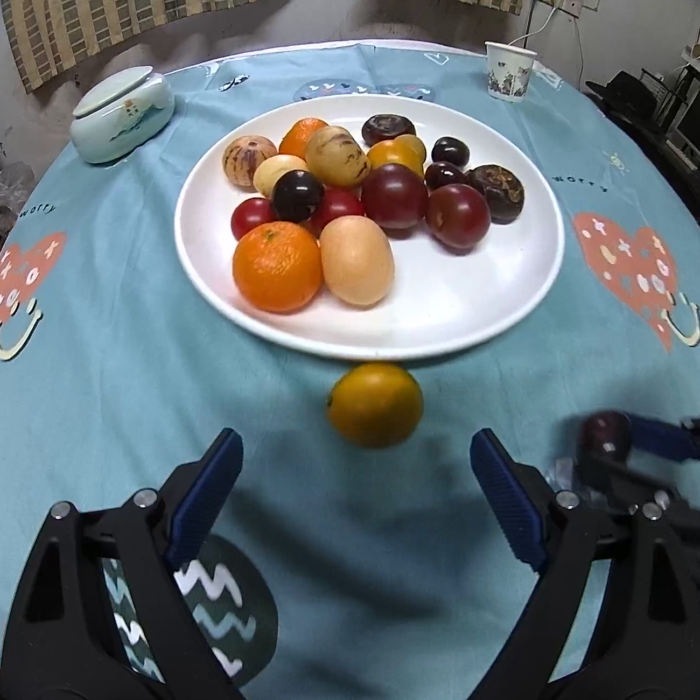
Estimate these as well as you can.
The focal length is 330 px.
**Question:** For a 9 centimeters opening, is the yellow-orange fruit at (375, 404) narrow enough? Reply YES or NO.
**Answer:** YES

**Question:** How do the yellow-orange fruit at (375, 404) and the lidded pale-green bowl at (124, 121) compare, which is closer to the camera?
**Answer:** the yellow-orange fruit

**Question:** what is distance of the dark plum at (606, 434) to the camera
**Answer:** 5 inches

